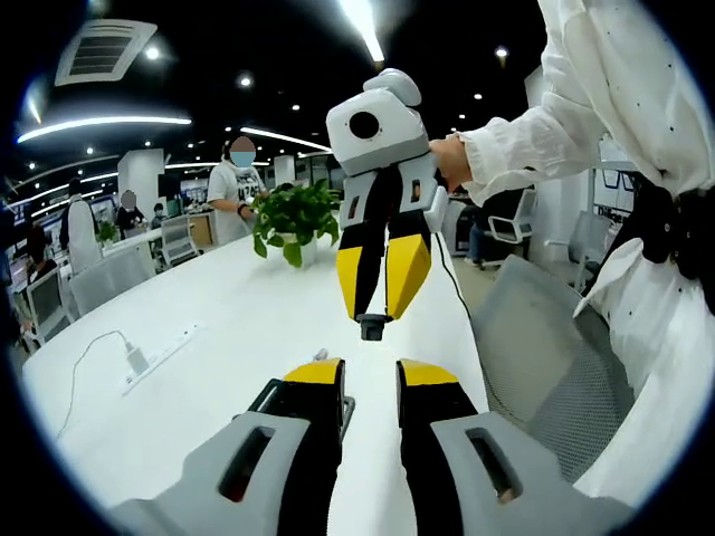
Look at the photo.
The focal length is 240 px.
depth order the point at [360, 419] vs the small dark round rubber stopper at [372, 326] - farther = point at [360, 419]
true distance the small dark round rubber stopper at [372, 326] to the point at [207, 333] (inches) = 19.2
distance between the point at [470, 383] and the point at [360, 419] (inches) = 6.9
